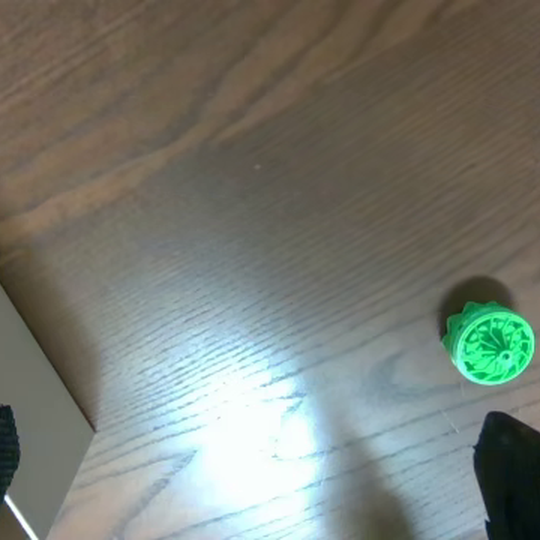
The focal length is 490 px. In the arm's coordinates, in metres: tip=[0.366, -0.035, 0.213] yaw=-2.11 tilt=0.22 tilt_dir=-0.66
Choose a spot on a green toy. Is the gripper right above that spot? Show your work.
Green toy: at (489, 338)
Spot straight below the gripper: (232, 249)
Error right in the picture ~ 0.163 m
Error up in the picture ~ -0.054 m
Picture right, in the arm's axes = (cos(yaw), sin(yaw)) = (cos(-2.11), sin(-2.11)) = (-0.513, -0.858)
Picture up, in the arm's axes = (-sin(yaw), cos(yaw)) = (0.858, -0.513)
Move = error right * picture right + error up * picture up = 0.163 * (-0.513, -0.858) + (-0.054) * (0.858, -0.513) = (-0.130, -0.112) m
Goal = tip + move = (0.366, -0.035) + (-0.130, -0.112) = (0.236, -0.147) m
Distance to move = sqrt((-0.130)**2 + (-0.112)**2) = 0.172 m
Lined up (within 0.02 m)? 0.172 >= 0.02, so no
